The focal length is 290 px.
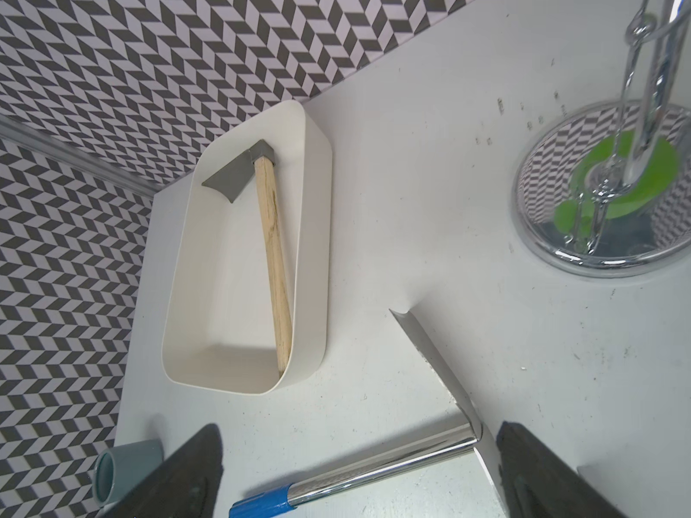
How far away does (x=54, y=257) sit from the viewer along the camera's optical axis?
0.587 m

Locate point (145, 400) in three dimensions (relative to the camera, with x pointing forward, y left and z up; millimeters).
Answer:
(536, 385, -255)

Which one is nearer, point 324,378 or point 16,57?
point 324,378

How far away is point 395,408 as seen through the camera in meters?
0.305

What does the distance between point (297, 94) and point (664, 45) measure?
1.574 ft

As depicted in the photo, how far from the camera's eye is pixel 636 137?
18.7 cm

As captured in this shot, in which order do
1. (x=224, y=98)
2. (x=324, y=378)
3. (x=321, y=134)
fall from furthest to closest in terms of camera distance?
1. (x=224, y=98)
2. (x=321, y=134)
3. (x=324, y=378)

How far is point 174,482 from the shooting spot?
6.6cm

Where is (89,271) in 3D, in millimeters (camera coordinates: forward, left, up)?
(632, 582, -27)

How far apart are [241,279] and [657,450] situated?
0.476 m

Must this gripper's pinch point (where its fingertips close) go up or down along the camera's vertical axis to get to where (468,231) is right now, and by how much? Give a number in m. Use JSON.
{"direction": "up", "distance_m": 0.080}

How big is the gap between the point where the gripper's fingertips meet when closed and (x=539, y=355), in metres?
0.235

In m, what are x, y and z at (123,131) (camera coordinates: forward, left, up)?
(0.589, 0.465, 0.249)

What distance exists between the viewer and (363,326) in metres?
0.344

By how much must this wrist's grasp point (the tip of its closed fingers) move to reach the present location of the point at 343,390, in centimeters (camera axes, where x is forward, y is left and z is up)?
(24.4, 0.3, -9.1)

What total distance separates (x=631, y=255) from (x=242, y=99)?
0.569 m

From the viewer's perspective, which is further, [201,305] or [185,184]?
[185,184]

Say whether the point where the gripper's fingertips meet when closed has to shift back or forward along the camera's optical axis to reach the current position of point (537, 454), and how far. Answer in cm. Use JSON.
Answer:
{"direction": "back", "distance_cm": 1.8}

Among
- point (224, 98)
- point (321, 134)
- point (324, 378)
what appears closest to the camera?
point (324, 378)

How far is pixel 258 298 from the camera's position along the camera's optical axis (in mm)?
436

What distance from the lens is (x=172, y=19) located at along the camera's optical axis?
0.401 meters

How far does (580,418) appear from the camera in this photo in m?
0.236

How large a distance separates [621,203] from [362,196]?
24.8 cm

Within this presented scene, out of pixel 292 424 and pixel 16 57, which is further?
pixel 16 57

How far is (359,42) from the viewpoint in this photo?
445 mm

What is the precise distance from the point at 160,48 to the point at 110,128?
0.831 ft

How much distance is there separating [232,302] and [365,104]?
0.351 metres
